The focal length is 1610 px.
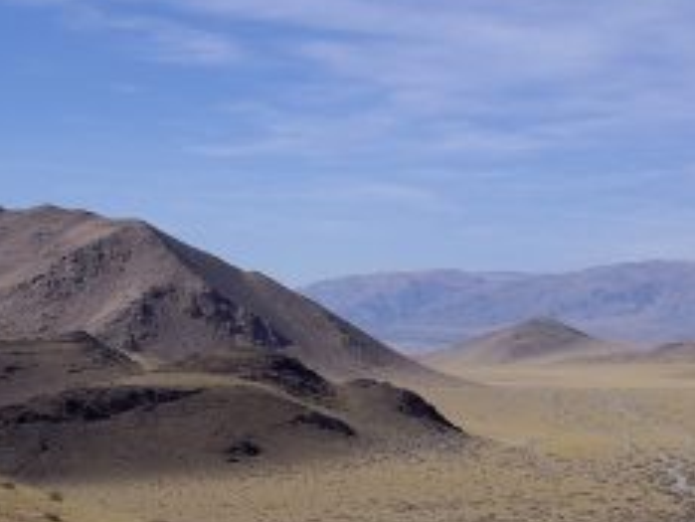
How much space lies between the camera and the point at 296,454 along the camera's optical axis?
75.0 metres

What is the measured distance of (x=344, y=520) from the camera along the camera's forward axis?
189ft

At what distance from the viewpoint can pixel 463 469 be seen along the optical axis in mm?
74839

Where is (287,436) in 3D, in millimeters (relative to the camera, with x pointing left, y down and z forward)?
(2789, 8404, 76814)

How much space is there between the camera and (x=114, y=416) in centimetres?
7732

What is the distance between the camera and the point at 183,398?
79.4 m

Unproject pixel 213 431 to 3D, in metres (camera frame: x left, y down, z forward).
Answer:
(6.23, 8.01, 76.03)

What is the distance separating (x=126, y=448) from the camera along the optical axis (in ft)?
242

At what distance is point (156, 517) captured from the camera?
56.5 metres

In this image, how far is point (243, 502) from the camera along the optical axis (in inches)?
2454

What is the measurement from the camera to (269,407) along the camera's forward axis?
79839 mm
